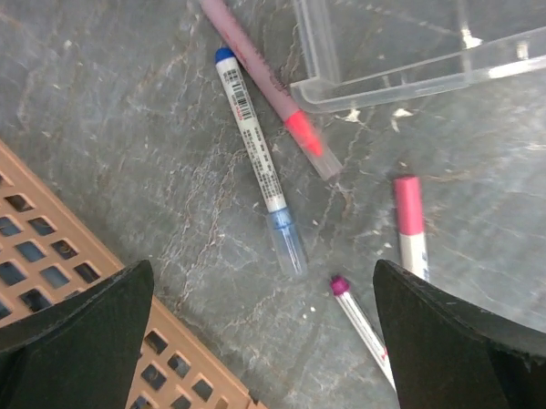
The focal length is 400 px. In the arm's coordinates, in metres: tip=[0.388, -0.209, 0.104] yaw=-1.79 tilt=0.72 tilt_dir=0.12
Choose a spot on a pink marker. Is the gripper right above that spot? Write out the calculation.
Pink marker: pixel (305, 136)
Going straight down, the gripper lands at: (305, 221)
Error right in the picture ≈ 0.002 m
Error up in the picture ≈ 0.049 m
Picture right, in the arm's axes = (cos(yaw), sin(yaw)) = (cos(-1.79), sin(-1.79)) = (-0.217, -0.976)
Picture up, in the arm's axes = (-sin(yaw), cos(yaw)) = (0.976, -0.217)
Move = error right × picture right + error up × picture up = 0.002 × (-0.217, -0.976) + 0.049 × (0.976, -0.217) = (0.047, -0.013) m
Goal = tip + move = (0.388, -0.209) + (0.047, -0.013) = (0.435, -0.222) m
Distance to move = √(0.047² + (-0.013)²) = 0.049 m
Lined up (within 0.02 m)? 0.049 ≥ 0.02, so no
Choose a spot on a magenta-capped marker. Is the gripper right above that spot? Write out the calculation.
Magenta-capped marker: pixel (340, 287)
Going straight down, the gripper lands at: (305, 221)
Error right in the picture ≈ 0.023 m
Error up in the picture ≈ -0.037 m
Picture right, in the arm's axes = (cos(yaw), sin(yaw)) = (cos(-1.79), sin(-1.79)) = (-0.217, -0.976)
Picture up, in the arm's axes = (-sin(yaw), cos(yaw)) = (0.976, -0.217)
Move = error right × picture right + error up × picture up = 0.023 × (-0.217, -0.976) + (-0.037) × (0.976, -0.217) = (-0.041, -0.014) m
Goal = tip + move = (0.388, -0.209) + (-0.041, -0.014) = (0.347, -0.223) m
Distance to move = √((-0.041)² + (-0.014)²) = 0.043 m
Lined up (within 0.02 m)? 0.043 ≥ 0.02, so no
